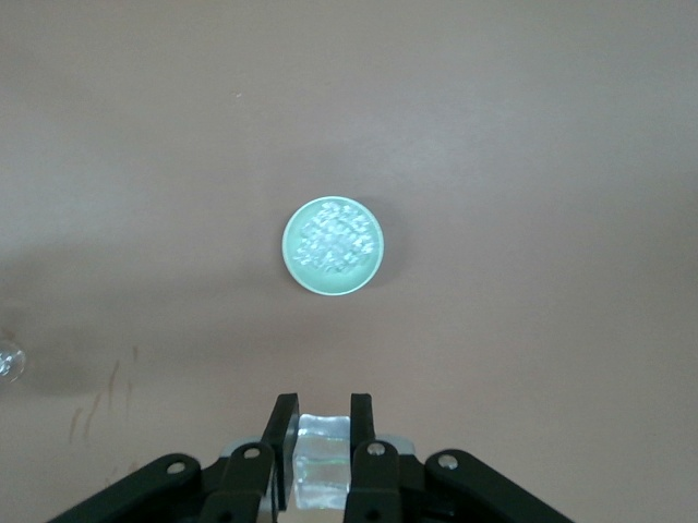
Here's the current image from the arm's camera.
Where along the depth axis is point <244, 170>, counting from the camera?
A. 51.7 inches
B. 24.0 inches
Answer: B
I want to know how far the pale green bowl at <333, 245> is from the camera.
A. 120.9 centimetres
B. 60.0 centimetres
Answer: B
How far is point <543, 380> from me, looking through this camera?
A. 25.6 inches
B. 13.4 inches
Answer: A
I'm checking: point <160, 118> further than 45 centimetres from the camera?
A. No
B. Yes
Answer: B
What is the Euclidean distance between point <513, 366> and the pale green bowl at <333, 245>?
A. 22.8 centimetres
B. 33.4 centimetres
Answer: B
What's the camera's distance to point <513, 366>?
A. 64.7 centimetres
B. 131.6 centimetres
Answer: A
